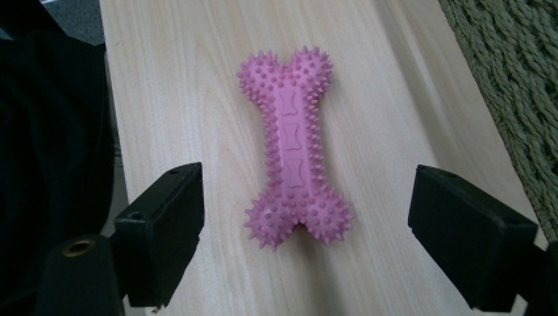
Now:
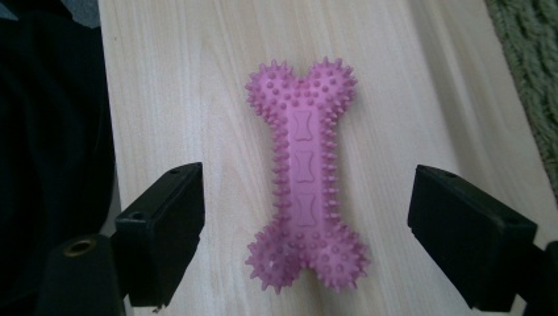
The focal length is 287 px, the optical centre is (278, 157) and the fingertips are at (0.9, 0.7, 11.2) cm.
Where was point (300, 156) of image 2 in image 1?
[287, 128]
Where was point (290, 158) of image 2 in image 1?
[278, 130]
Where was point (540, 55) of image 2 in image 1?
[483, 37]
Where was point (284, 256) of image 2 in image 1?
[278, 213]
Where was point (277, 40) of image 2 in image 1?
[262, 38]
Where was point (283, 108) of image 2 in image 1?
[270, 89]
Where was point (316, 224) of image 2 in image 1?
[304, 185]
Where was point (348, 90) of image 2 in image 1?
[325, 72]
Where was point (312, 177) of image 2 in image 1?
[299, 145]
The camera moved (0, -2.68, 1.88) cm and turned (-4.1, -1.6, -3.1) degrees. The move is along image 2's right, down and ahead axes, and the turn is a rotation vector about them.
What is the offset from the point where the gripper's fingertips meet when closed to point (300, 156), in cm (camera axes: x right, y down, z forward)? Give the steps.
In image 1: (287, 128)
Lens distortion: small
With the camera's turn undone = (287, 128) rotated by (4.1, 1.6, 3.1) degrees = (297, 108)
Shift in y = 108 - 156 = -48 px
Pixels from centre = 108 - 157 = -49 px
Depth = (focal length * move down - pixels from centre * move ahead) / shift = (287 * (-2.68) - (-49) * 1.88) / (-48) = (-769.16 - (-92.12)) / (-48) = -677.04 / (-48) = 14.1 cm
Right of the camera = (x - centre x) * depth / focal length = (300 - 278) * 14.1 / 287 = 1.1 cm
Down from the camera = (y - centre y) * depth / focal length = (156 - 157) * 14.1 / 287 = 0.0 cm
From the fingertips = (right, down, depth) - fingertips = (1.1, 0.0, 14.1) - (0.9, 0.7, 11.2) = (0.2, -0.7, 2.9) cm
Between the fingers? no
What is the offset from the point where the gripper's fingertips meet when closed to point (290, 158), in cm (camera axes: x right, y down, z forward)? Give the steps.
In image 1: (278, 130)
Lens distortion: small
With the camera's turn undone = (278, 130) rotated by (4.1, 1.6, 3.1) degrees = (288, 109)
Shift in y = 109 - 158 = -49 px
Pixels from centre = 109 - 157 = -48 px
Depth = (focal length * move down - pixels from centre * move ahead) / shift = (287 * (-2.68) - (-48) * 1.88) / (-49) = (-769.16 - (-90.24)) / (-49) = -678.92 / (-49) = 13.9 cm
Right of the camera = (x - centre x) * depth / focal length = (290 - 278) * 13.9 / 287 = 0.6 cm
Down from the camera = (y - centre y) * depth / focal length = (158 - 157) * 13.9 / 287 = 0.0 cm
From the fingertips = (right, down, depth) - fingertips = (0.6, 0.0, 13.9) - (0.9, 0.7, 11.2) = (-0.3, -0.7, 2.7) cm
Between the fingers? no
